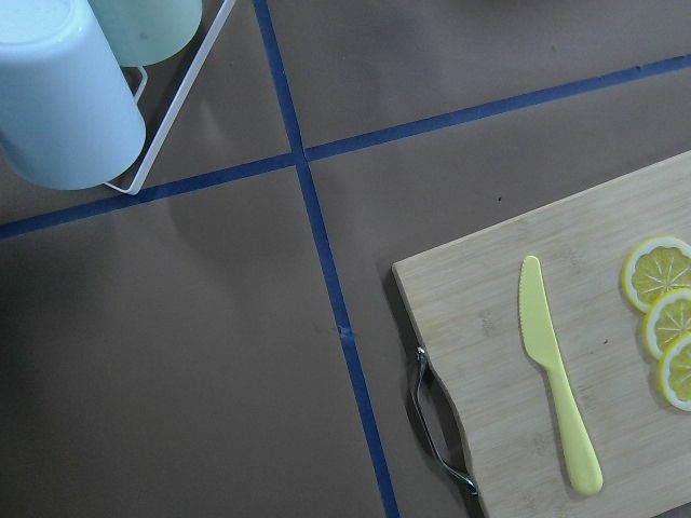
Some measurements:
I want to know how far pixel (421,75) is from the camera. 378 millimetres
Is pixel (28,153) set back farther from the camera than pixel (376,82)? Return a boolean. False
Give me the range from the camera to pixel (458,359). 363 millimetres
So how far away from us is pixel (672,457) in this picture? 368 millimetres
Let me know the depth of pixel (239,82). 374 millimetres
